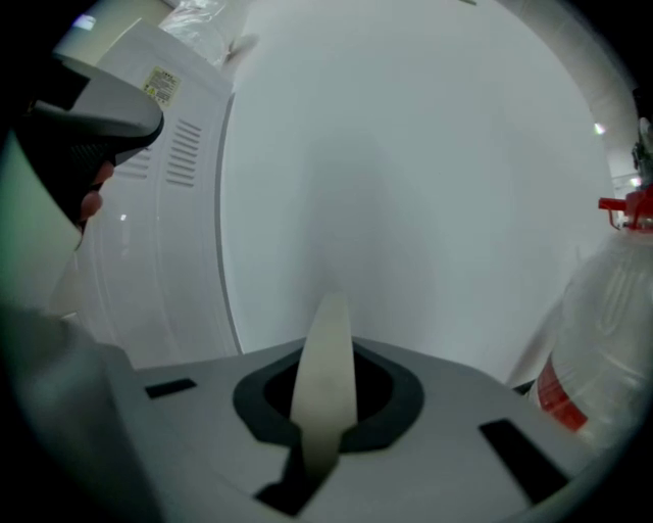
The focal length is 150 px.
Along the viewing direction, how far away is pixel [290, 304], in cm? The distance from the camera to pixel [290, 304] is 23.4 centimeters.
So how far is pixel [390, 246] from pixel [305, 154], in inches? Measured point to point, pixel [390, 246] and pixel [305, 154] are 7.0 inches apart.
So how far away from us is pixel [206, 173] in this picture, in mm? Pixel [206, 173] lies at roughly 212 millimeters from the camera.
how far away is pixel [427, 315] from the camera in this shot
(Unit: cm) The z-distance from the camera to pixel [427, 315] is 18.5 centimeters.
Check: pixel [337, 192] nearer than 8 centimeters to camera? No.
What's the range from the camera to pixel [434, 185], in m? The camera sees pixel [434, 185] at a depth of 0.161 meters.
